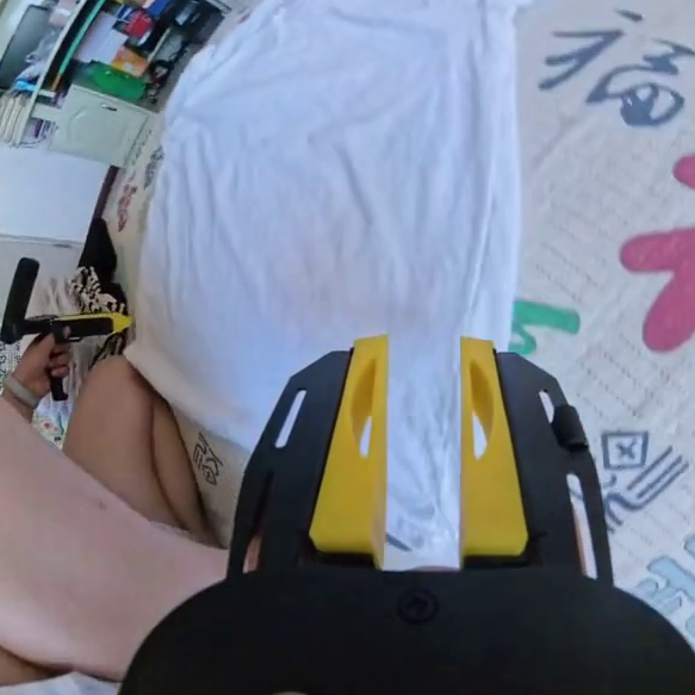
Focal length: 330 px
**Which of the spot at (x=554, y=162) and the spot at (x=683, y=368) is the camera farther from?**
the spot at (x=554, y=162)

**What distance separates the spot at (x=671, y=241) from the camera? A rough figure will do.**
~116 mm

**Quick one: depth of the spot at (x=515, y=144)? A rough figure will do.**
~167 mm

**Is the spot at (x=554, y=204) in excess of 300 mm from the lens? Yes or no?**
no

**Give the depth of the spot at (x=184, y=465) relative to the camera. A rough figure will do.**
~448 mm

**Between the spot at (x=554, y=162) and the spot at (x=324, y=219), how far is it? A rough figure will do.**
~172 mm

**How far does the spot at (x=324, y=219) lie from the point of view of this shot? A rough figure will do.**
~256 mm

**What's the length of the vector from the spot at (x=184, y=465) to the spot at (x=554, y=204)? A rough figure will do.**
~523 mm

